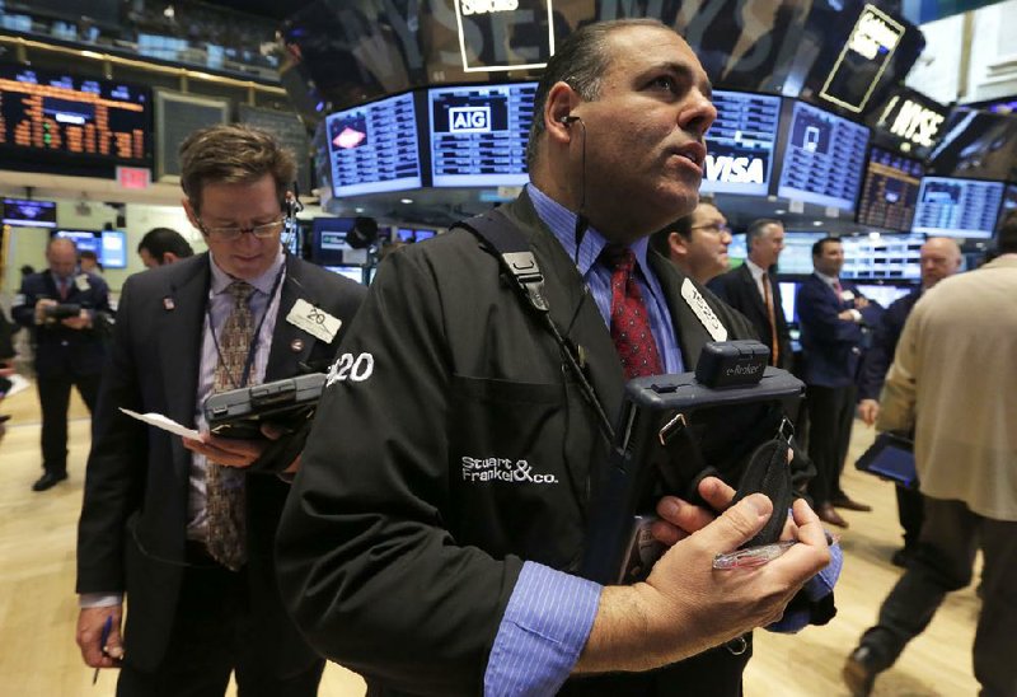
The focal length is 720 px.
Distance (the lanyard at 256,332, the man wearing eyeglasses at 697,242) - 1.6 meters
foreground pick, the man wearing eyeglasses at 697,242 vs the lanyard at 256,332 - the lanyard
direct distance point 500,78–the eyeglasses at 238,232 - 2.4 meters
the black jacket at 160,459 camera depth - 1.2 meters
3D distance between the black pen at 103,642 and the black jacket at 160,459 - 0.3 meters
